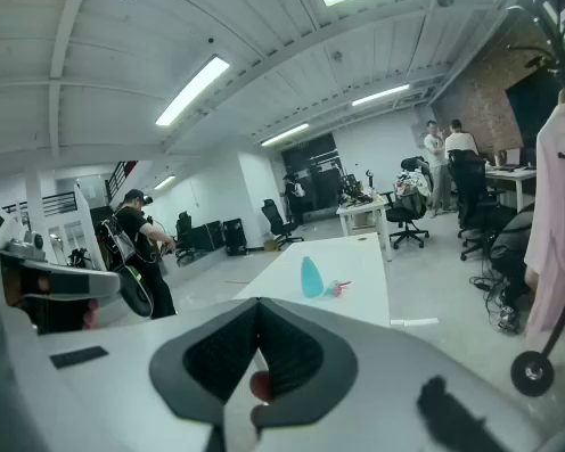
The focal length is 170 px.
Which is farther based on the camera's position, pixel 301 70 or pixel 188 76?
pixel 301 70

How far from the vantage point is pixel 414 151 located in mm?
4084

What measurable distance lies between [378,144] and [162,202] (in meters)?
7.31

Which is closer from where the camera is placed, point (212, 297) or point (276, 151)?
point (212, 297)

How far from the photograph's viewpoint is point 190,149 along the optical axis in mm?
3811

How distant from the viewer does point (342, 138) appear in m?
4.79

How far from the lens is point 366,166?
4771 mm

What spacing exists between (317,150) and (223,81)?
3739mm

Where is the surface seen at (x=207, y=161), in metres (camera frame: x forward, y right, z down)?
(4.206, -2.016, -1.782)

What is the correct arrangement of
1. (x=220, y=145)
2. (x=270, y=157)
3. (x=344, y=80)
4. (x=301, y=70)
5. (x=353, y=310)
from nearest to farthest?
1. (x=353, y=310)
2. (x=301, y=70)
3. (x=344, y=80)
4. (x=220, y=145)
5. (x=270, y=157)

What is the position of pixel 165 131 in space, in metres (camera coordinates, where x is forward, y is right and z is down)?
(2.595, -2.242, -1.852)

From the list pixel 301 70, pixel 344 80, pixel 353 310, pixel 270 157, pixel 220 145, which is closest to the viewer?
pixel 353 310

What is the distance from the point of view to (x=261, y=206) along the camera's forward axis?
14.251ft

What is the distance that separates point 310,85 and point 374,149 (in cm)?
288.5

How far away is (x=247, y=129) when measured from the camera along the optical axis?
12.432ft

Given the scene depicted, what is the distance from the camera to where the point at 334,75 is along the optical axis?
2402mm

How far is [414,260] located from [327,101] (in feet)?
11.61

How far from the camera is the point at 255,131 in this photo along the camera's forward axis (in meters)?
4.08

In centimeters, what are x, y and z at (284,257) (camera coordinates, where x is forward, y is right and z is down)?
(111.5, 1.3, 20.8)

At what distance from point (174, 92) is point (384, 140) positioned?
519.7 centimetres

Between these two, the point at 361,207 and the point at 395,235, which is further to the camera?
the point at 395,235

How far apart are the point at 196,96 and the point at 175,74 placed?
517mm

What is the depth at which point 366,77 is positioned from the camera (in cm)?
258.1
